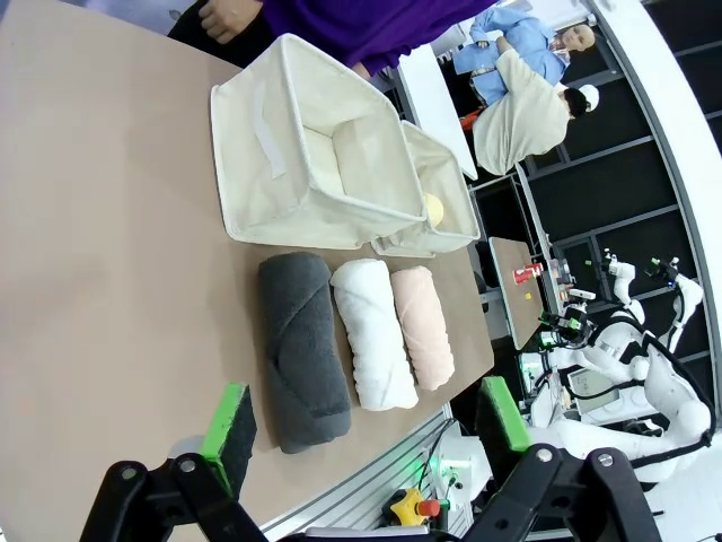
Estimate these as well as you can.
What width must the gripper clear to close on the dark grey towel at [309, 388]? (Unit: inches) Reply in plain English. A grasp on the dark grey towel at [309, 388] requires a jaw opening of about 2.8 in.
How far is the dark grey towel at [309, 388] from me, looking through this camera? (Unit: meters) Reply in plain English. The depth of the dark grey towel at [309, 388] is 0.408 m.
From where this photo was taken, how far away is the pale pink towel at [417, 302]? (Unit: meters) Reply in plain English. Relative to the camera, the pale pink towel at [417, 302] sits at a depth of 0.691 m.
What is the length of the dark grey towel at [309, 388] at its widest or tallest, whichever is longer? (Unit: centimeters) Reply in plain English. Along its longest axis, the dark grey towel at [309, 388] measures 20.4 cm.
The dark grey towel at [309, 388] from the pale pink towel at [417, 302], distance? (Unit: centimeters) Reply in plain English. The real-world distance between the dark grey towel at [309, 388] and the pale pink towel at [417, 302] is approximately 32.9 cm.
